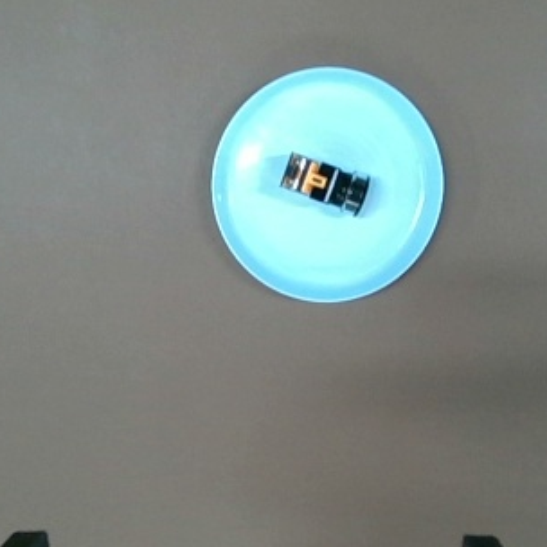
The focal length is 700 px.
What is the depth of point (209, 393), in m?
0.607
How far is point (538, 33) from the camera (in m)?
0.554
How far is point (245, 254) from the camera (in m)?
0.576
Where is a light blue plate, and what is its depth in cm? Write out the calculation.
Position in the image: (342, 117)
Edges: (328, 69), (328, 301)
Apparent span = 301 - 69 = 232 px
Physical span ≈ 18.5 cm
Depth = focal length * physical span / apparent span = 700 * 18.5 / 232 = 55.8 cm
